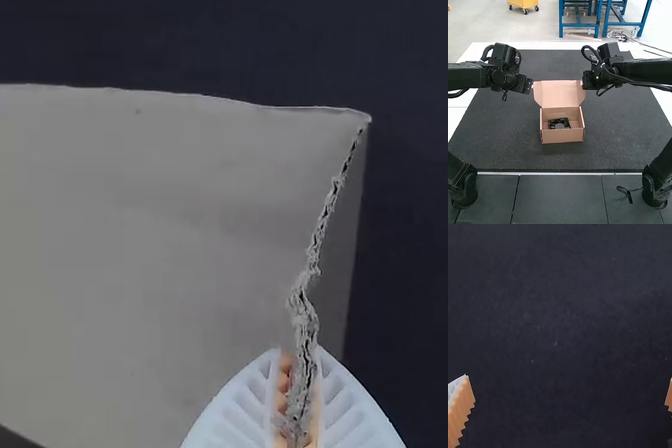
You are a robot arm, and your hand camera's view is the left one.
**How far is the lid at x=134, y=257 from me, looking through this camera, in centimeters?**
20.6 centimeters

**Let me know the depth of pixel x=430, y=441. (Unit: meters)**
0.258 meters

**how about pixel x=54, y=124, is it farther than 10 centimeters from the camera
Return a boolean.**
True

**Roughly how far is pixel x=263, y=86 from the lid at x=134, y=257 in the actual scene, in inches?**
7.4 inches

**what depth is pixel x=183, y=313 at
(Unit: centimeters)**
19.7 centimeters

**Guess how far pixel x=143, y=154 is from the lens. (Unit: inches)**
8.1 inches

